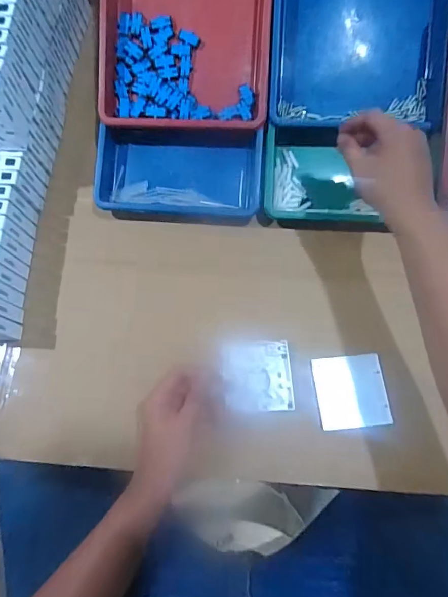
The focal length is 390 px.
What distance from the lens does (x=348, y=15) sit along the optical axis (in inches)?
21.24

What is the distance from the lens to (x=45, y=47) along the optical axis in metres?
0.55

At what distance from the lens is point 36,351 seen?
53.9cm

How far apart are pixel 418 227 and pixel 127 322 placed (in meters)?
0.41

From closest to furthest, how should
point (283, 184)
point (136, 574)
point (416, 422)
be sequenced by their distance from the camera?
point (136, 574) → point (416, 422) → point (283, 184)

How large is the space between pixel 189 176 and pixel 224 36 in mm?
206

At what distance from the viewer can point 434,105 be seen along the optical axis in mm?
543

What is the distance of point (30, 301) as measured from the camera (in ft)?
1.82

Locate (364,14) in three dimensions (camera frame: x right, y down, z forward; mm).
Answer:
(199, -405, 539)

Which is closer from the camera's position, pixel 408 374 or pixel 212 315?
pixel 408 374

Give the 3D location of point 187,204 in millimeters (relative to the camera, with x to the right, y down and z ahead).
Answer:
(-56, -143, 582)

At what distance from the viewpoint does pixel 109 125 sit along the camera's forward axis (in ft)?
1.80

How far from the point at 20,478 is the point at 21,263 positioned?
28.4 centimetres

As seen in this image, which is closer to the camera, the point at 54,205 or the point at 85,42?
the point at 54,205

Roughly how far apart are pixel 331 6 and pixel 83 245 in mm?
496

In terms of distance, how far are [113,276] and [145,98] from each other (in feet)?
0.88

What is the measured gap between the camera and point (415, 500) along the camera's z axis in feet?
1.59

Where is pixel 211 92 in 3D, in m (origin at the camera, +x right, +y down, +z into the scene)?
(-0.019, -0.302, 0.554)

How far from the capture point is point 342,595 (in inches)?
17.30

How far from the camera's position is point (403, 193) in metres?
0.40

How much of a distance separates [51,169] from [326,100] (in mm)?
430

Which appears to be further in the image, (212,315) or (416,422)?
(212,315)

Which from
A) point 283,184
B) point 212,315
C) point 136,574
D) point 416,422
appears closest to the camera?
point 136,574
